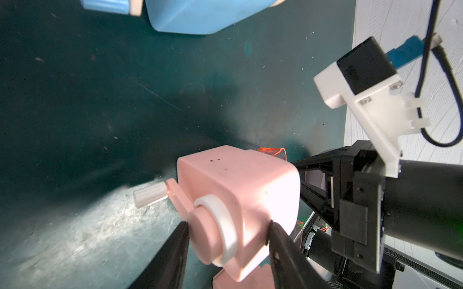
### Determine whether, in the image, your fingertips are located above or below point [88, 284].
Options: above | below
above

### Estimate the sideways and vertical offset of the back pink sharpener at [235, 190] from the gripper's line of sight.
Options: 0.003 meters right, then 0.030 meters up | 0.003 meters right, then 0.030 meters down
0.003 meters right, then 0.030 meters up

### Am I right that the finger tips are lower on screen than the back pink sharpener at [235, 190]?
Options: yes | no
yes

